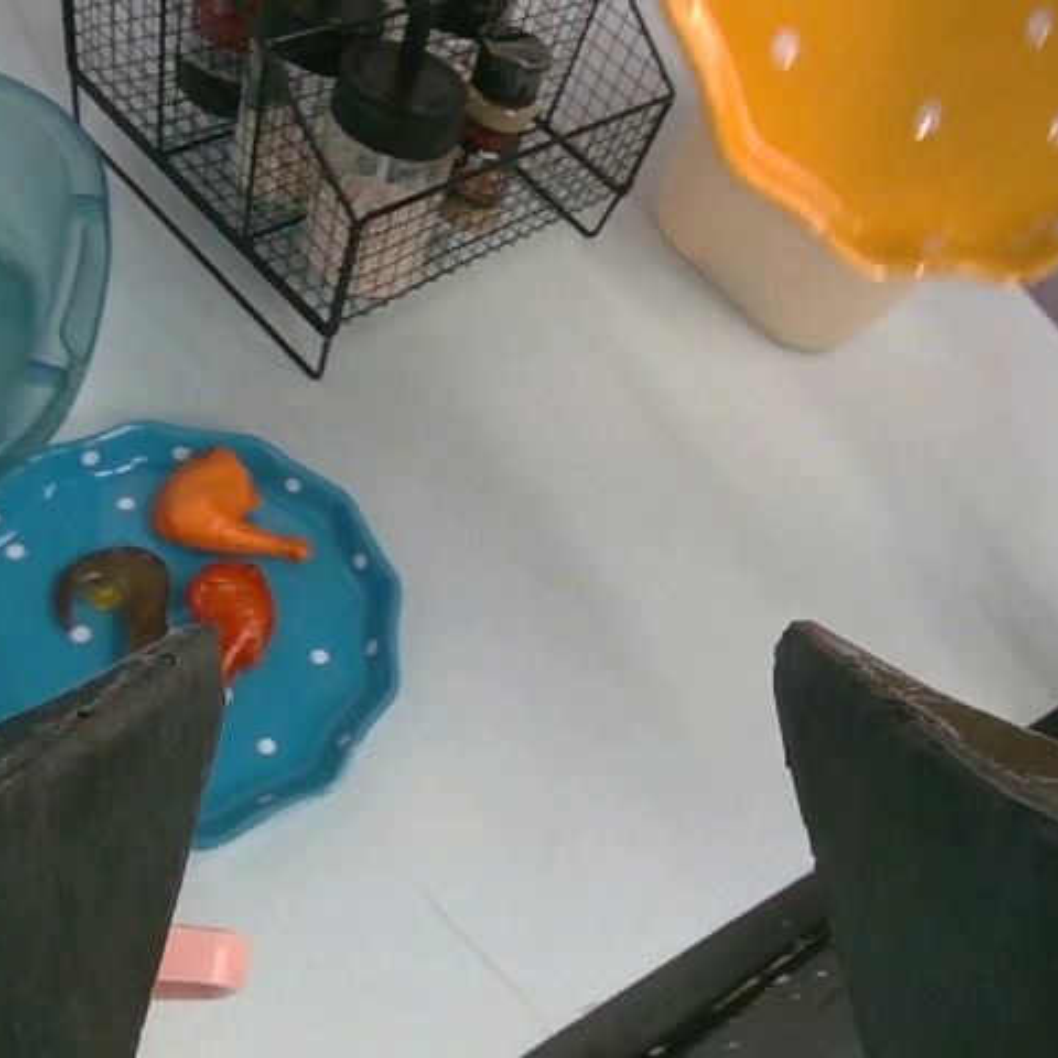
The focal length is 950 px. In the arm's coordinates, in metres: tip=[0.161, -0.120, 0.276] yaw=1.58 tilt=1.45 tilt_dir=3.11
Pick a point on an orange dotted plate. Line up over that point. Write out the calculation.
Orange dotted plate: pixel (970, 131)
Spot straight below the gripper: (294, 941)
Error right in the image ≈ 0.152 m
Error up in the image ≈ 0.195 m
Image right, in the arm's axes = (cos(yaw), sin(yaw)) = (cos(1.58), sin(1.58)) = (-0.009, 1.000)
Image up, in the arm's axes = (-sin(yaw), cos(yaw)) = (-1.000, -0.009)
Move = error right · image right + error up · image up = 0.152 · (-0.009, 1.000) + 0.195 · (-1.000, -0.009) = (-0.196, 0.150) m
Goal = tip + move = (0.161, -0.120) + (-0.196, 0.150) = (-0.035, 0.030) m
Length of the move = √((-0.196)² + 0.150²) = 0.247 m
Lined up already (within 0.02 m)? 0.247 ≥ 0.02, so no
